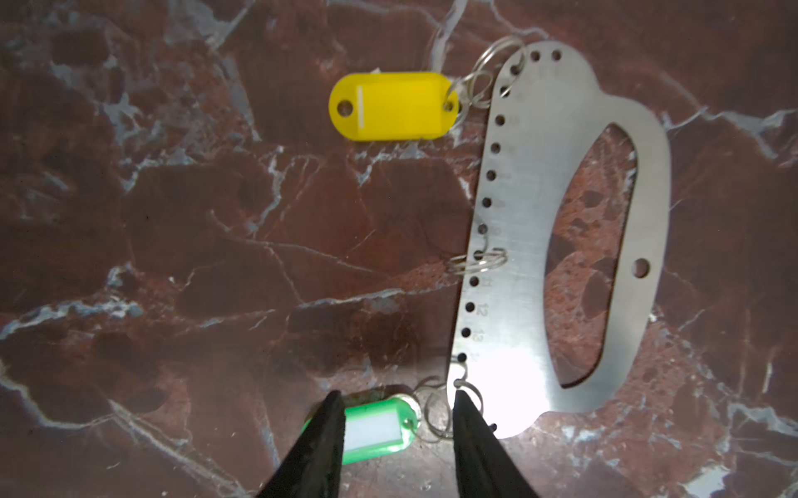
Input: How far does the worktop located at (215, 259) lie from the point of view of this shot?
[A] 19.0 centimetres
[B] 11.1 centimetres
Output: B
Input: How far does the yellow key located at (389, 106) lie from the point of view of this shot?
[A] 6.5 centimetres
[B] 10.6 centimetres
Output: B
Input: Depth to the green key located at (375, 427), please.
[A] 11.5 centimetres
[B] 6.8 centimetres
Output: A
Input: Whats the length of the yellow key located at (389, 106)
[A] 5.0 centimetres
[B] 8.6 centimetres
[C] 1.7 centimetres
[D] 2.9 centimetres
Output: A
